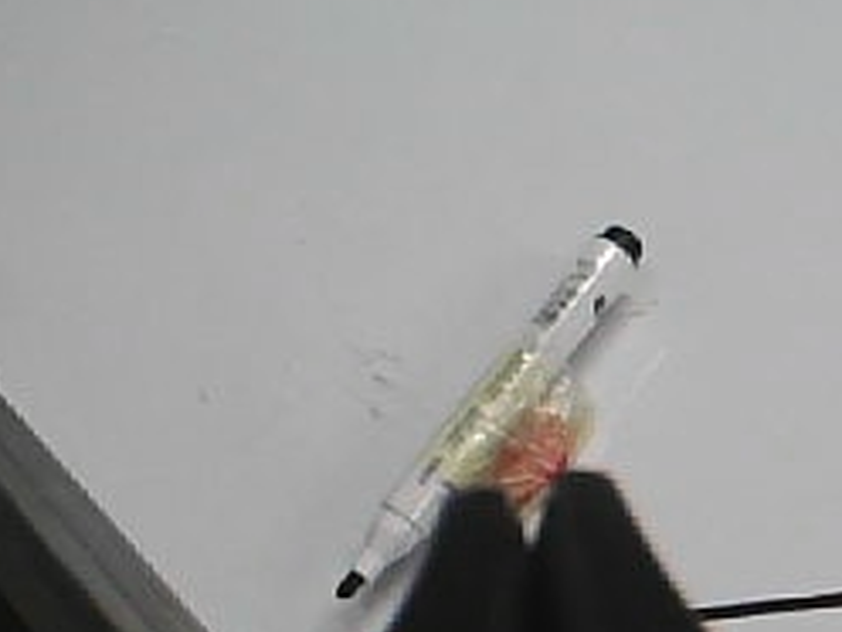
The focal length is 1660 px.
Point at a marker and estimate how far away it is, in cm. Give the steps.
Pixel: (460, 460)
Opposite edges: (349, 597), (632, 235)
Span in the image = sqrt((632 - 349)**2 + (597 - 235)**2) = 459 px
Real span ~ 12.8 cm
Distance from the camera = focal length * real span / span in the image = 1660 * 12.8 / 459 = 46.3 cm
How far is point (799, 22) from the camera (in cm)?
54.7
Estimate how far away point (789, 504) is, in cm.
43.4
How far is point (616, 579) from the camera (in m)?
0.097
